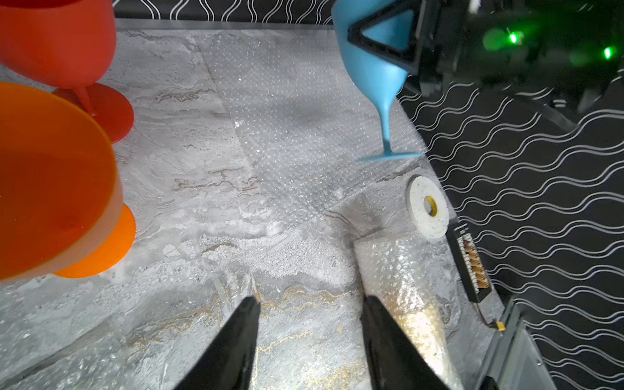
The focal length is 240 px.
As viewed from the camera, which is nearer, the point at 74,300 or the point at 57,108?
the point at 57,108

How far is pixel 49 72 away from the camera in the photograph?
160 mm

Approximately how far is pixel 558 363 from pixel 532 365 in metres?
0.064

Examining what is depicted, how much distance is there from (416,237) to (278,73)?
386 mm

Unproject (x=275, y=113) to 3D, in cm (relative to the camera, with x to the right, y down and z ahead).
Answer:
(-5.9, -12.5, 37.6)

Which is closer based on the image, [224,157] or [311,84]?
[224,157]

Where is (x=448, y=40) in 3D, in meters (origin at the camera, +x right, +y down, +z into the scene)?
(0.117, -0.125, 0.194)

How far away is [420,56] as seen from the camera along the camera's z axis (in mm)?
208

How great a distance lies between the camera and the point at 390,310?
31.7 cm

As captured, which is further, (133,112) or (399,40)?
(133,112)

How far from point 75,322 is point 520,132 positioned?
69.5 centimetres

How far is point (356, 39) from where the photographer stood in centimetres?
21.9

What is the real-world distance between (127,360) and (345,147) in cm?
38.4

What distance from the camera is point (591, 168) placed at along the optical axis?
1.302ft

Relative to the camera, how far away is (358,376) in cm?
33.7

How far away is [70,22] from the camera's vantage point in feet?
0.442

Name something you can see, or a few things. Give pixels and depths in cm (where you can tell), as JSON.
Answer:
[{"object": "connector board", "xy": [471, 268], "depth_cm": 50.2}, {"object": "tape roll", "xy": [428, 207], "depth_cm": 50.4}, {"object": "upright orange wine glass", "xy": [35, 180]}]

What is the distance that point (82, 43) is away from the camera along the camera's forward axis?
150 mm
